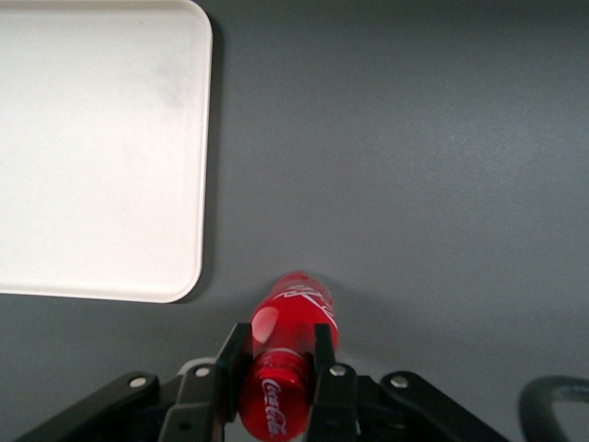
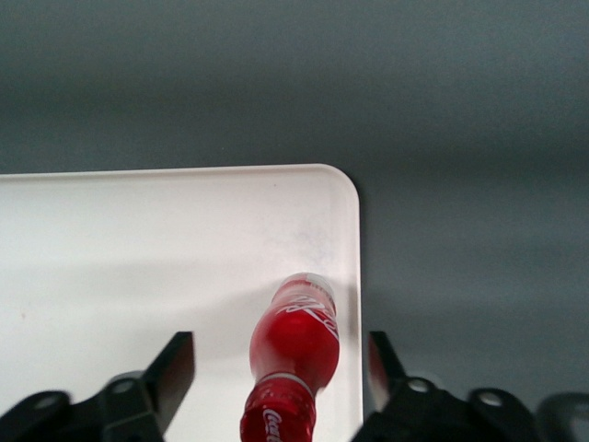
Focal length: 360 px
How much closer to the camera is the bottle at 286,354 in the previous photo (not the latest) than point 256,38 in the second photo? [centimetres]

17.4 centimeters

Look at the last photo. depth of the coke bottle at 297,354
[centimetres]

Roughly 17.1 centimeters

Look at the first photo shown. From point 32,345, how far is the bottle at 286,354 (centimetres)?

Roughly 31.2 centimeters

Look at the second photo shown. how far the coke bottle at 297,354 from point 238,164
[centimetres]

Roughly 18.8 centimeters

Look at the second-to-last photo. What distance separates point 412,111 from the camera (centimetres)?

Roughly 30.4 centimeters

